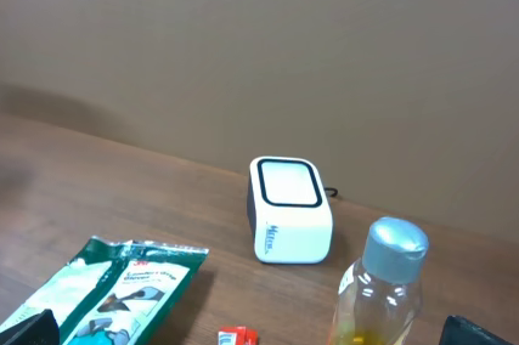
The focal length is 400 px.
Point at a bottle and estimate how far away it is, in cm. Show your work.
Position in the image: (378, 306)
Edges: (337, 309), (409, 327)
Apparent size = √((409 − 337)² + (327 − 309)²) = 74 px
Real size ≈ 3.9 cm
Distance from the camera = focal length × real size ÷ apparent size = 400 × 3.9 ÷ 74 = 21.1 cm
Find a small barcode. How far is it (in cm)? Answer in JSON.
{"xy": [226, 338], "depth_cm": 32.9}
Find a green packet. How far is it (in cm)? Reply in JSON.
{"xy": [111, 295], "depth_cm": 33.9}
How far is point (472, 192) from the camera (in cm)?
56.1
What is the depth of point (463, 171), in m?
0.56
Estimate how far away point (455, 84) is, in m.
0.52
